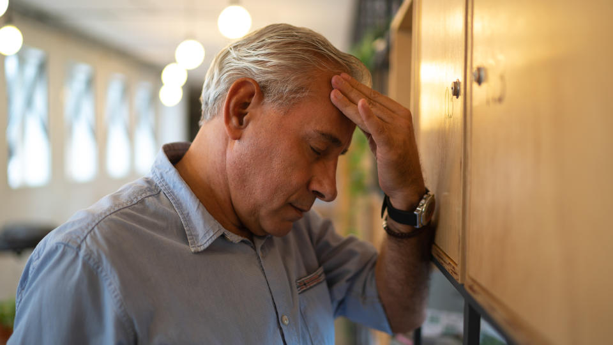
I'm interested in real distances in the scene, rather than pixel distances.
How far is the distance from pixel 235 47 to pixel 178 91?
18.0 feet

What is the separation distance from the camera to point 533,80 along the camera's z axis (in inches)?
21.4

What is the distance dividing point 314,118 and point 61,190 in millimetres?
8464

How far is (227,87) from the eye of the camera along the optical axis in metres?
1.22

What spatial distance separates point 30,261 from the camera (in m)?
0.98

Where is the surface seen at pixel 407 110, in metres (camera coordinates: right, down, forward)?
(0.25, -0.15, 1.17)

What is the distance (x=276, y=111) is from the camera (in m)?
1.15

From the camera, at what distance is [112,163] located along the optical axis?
36.5ft

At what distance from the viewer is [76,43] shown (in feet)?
29.2

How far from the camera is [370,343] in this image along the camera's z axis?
338 cm

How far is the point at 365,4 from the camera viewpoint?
5.52 m

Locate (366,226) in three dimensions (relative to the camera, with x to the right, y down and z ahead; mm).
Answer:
(524, 468, 4117)

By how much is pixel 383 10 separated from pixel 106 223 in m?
3.54

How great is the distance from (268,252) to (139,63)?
1198 cm

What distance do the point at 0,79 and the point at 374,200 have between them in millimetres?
5696

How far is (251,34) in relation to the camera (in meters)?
1.24

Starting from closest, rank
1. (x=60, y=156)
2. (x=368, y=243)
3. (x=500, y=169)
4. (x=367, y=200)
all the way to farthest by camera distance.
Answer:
(x=500, y=169) < (x=368, y=243) < (x=367, y=200) < (x=60, y=156)

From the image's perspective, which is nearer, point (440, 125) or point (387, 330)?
point (440, 125)

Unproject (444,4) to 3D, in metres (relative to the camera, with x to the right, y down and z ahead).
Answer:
(0.28, -0.34, 0.96)

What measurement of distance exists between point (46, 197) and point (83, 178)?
1.64 meters

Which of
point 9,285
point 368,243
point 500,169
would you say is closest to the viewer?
point 500,169

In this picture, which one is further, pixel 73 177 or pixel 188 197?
pixel 73 177

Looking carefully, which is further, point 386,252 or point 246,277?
point 386,252
